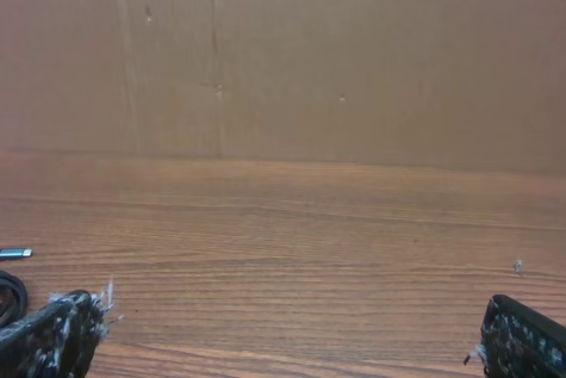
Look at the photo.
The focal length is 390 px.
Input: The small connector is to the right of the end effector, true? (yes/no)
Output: no
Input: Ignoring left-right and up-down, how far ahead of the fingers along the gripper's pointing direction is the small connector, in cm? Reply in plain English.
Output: Something like 26 centimeters.
